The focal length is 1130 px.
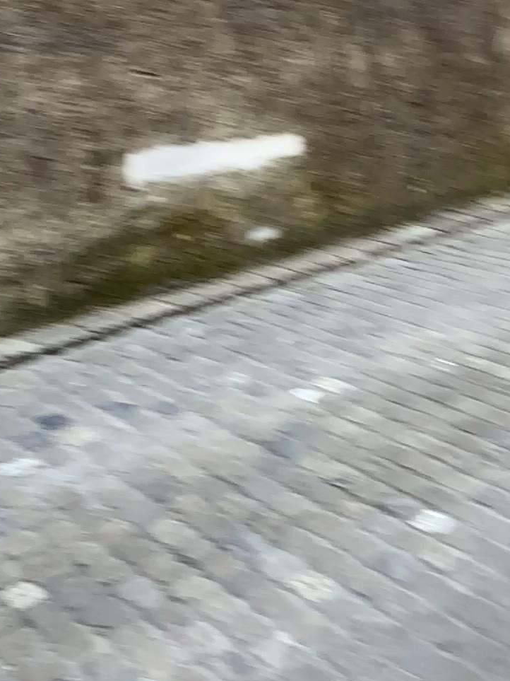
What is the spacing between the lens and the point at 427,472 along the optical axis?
9.63ft

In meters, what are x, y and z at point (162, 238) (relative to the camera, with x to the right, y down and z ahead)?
(-0.34, -0.37, 4.10)

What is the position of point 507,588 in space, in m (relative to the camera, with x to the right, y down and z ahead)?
(0.53, 0.52, 2.46)

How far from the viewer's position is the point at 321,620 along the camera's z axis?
7.65 feet

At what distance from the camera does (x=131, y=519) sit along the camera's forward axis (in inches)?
105

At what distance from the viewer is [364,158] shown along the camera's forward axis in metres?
4.90

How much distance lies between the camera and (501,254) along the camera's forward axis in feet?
15.9

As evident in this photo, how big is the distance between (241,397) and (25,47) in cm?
131

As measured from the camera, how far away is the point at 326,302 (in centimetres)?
422

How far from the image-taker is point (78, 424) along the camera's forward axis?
10.2 ft

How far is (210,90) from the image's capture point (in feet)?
13.6

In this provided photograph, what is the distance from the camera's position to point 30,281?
3.70m

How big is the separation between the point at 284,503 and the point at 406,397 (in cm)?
76

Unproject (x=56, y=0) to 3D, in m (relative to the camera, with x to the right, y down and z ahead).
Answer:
(-0.64, -1.10, 3.57)
